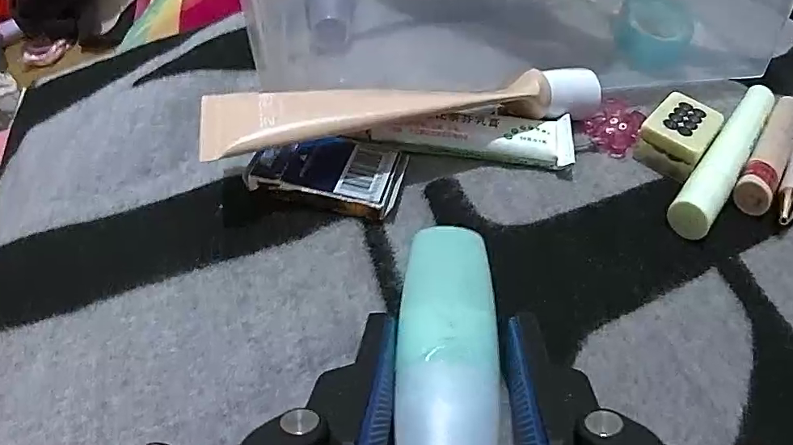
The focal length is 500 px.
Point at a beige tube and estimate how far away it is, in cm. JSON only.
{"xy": [377, 111], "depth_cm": 15.3}
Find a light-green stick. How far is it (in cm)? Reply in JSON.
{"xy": [720, 160], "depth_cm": 15.7}
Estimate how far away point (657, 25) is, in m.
0.188
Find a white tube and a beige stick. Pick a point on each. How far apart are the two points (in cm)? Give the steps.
White tube: at (498, 140), depth ~ 17.1 cm
Beige stick: at (769, 156), depth ~ 16.2 cm
Difference across the image ~ 10.4 cm
Depth difference = 17.1 - 16.2 = 0.9 cm
Total distance = sqrt(difference across the image**2 + depth difference**2) = sqrt(10.4**2 + 0.9**2) = 10.4 cm
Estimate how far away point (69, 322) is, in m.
0.121
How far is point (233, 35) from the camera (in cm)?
23.2
